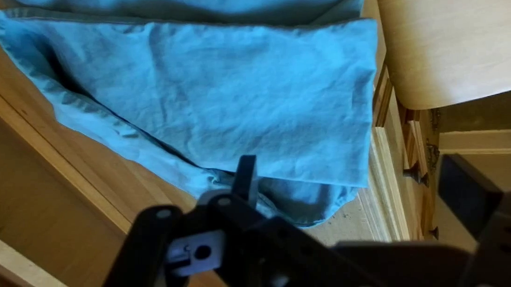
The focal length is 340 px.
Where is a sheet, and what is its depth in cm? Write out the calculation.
Pixel: (246, 96)
Opposite edges: (38, 90), (373, 90)
Size in pixels = 373 - 38 = 335 px
Physical size ≈ 25.9 cm
Distance from the camera = focal length · physical size / size in pixels = 340 · 25.9 / 335 = 26.3 cm
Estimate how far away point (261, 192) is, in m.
0.363
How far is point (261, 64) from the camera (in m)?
0.244
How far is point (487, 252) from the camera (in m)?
0.083
